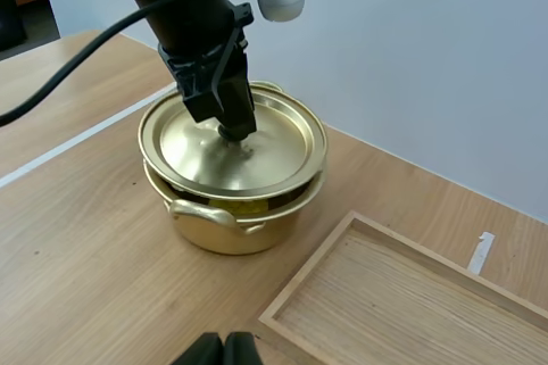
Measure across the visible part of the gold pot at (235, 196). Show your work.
Real size: about 15.2 cm
Edge pixels: (148, 179), (324, 160)
Apparent size = sqrt((324 - 148)^2 + (179 - 160)^2) = 177 px
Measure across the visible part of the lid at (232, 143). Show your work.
Real size: about 16.6 cm
Edge pixels: (142, 152), (325, 134)
Apparent size = sqrt((325 - 142)^2 + (152 - 134)^2) = 184 px
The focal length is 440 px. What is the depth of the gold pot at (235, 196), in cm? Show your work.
Depth = focal length * real size / apparent size = 440 * 15.2 / 177 = 37.8 cm
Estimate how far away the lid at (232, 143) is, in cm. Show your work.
Depth = focal length * real size / apparent size = 440 * 16.6 / 184 = 39.7 cm
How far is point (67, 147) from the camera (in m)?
0.508
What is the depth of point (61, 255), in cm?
40.2
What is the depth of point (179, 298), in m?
0.382
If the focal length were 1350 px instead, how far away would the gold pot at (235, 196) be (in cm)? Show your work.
Depth = focal length * real size / apparent size = 1350 * 15.2 / 177 = 115.9 cm
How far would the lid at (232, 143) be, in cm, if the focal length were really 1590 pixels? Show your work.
Depth = focal length * real size / apparent size = 1590 * 16.6 / 184 = 143.4 cm
